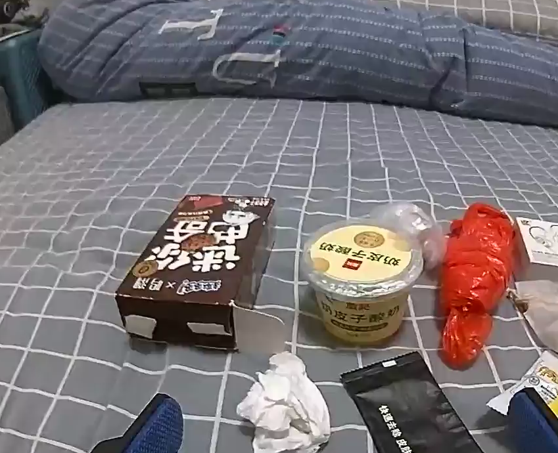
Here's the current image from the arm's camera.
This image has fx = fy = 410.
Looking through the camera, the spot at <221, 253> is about 305 millimeters away.
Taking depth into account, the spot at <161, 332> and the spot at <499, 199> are 443 millimeters apart.
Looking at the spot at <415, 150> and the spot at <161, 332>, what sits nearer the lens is the spot at <161, 332>.
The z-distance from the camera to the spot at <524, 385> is 232 millimeters.
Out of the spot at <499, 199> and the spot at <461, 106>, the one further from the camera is the spot at <461, 106>.
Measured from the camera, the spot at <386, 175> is 537 millimeters away.
